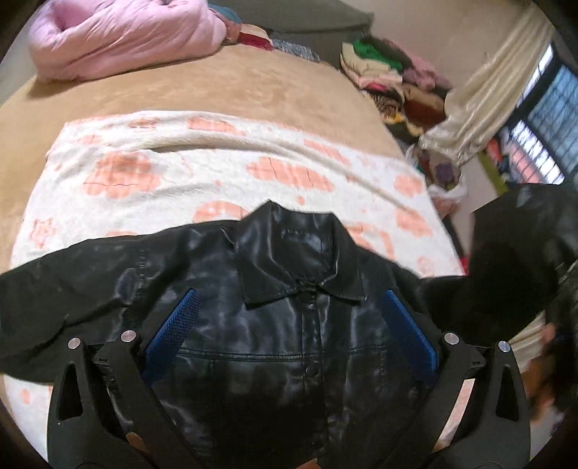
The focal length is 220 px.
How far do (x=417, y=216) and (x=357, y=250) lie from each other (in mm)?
304

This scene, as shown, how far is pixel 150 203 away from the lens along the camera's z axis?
282mm

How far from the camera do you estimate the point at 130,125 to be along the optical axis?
12.79 inches

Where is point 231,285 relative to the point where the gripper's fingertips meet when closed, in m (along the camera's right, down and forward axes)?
(-0.070, 0.032, 0.130)

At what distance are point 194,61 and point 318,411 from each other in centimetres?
108.1

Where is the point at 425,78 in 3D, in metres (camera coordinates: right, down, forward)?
(0.968, -1.078, 1.079)

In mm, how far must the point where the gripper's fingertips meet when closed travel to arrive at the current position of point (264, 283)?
144

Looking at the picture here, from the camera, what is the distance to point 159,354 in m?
0.065

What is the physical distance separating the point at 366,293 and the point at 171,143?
0.418m

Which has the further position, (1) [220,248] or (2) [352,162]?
(2) [352,162]

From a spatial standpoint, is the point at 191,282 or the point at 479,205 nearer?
the point at 191,282

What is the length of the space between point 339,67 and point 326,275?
181.5cm

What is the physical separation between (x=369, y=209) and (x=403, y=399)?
0.387 metres

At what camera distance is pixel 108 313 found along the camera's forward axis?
0.164 meters

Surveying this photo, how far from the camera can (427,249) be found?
48.1cm

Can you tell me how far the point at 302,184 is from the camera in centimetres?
42.4

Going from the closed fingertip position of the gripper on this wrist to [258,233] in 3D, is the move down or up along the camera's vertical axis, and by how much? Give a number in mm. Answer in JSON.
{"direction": "up", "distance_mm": 31}

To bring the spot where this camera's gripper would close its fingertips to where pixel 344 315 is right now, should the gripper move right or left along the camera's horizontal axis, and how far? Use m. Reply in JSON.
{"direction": "right", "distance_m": 0.080}

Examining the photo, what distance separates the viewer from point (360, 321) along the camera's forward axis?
299 mm

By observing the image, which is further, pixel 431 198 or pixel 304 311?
pixel 431 198

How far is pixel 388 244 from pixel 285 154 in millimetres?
284

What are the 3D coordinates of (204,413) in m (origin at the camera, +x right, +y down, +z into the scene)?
(-0.088, 0.192, 0.161)

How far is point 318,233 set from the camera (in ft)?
1.156

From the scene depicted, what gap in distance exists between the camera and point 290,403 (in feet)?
0.673

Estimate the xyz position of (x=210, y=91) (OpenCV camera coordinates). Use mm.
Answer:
(-225, -402, 522)

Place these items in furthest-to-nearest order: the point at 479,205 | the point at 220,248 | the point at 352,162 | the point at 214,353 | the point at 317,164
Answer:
the point at 479,205
the point at 352,162
the point at 317,164
the point at 220,248
the point at 214,353

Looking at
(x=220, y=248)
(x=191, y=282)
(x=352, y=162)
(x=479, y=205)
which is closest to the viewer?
(x=191, y=282)
